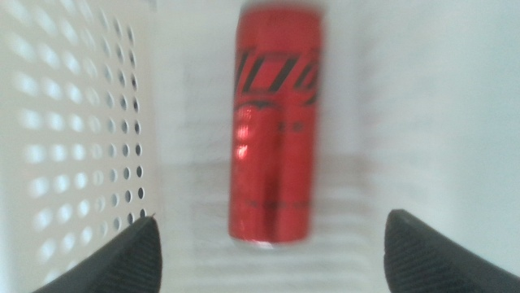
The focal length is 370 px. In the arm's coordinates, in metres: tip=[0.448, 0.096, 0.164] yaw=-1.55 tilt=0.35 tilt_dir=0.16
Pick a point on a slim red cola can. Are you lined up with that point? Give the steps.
Slim red cola can: at (286, 168)
Going straight down, the gripper lands at: (276, 198)
Error right in the image: about 0.006 m
Error up in the image: about 0.017 m
Image right, in the arm's axes = (cos(yaw), sin(yaw)) = (cos(-1.55), sin(-1.55)) = (0.021, -1.000)
Image up, in the arm's axes = (-sin(yaw), cos(yaw)) = (1.000, 0.021)
Move = error right * image right + error up * image up = 0.006 * (0.021, -1.000) + 0.017 * (1.000, 0.021) = (0.017, -0.006) m
New position = tip + move = (0.448, 0.096) + (0.017, -0.006) = (0.465, 0.090) m
Distance to move = sqrt(0.017^2 + (-0.006)^2) = 0.018 m
Lined up (within 0.02 m)? 0.018 < 0.02, so yes
